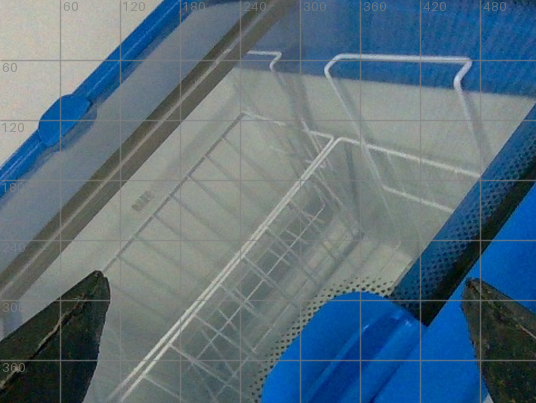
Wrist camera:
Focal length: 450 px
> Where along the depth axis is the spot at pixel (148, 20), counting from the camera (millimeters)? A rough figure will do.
609
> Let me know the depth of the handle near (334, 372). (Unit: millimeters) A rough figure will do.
170
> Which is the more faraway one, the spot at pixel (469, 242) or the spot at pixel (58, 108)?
spot at pixel (58, 108)
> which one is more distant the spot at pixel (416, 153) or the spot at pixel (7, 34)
spot at pixel (7, 34)
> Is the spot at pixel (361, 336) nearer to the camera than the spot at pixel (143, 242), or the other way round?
spot at pixel (361, 336)
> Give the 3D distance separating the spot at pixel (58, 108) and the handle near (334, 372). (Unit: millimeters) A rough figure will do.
529
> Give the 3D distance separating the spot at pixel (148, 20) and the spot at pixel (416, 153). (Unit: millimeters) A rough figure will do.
417
